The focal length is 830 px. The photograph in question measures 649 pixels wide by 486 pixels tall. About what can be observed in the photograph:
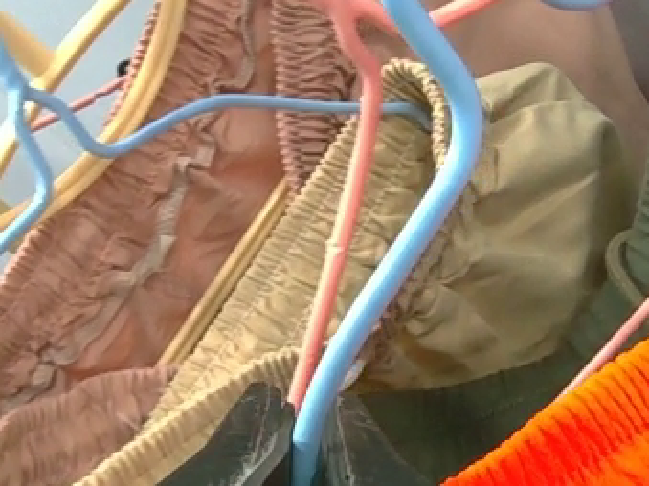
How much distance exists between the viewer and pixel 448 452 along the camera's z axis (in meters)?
0.308

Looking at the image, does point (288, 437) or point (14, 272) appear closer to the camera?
point (288, 437)

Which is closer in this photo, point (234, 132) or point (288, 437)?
point (288, 437)

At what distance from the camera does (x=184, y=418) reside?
0.758ft

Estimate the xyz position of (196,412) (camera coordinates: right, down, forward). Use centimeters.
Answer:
(-3.6, 4.8, 23.1)

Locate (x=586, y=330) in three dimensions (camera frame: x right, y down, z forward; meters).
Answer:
(0.096, 0.032, 0.301)

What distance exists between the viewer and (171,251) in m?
0.323

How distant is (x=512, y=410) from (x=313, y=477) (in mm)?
213

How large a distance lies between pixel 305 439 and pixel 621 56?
11.13 inches

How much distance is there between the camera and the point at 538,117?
310 millimetres

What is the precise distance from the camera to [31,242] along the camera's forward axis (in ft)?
0.938

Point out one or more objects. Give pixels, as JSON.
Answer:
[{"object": "blue hanger", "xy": [435, 215]}]

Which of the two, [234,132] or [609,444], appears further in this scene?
[234,132]

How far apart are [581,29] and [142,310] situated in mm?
204

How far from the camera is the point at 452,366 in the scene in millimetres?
296

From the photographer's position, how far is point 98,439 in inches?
11.56

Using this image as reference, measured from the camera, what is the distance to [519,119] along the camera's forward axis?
309 millimetres

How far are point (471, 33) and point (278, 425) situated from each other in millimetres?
232
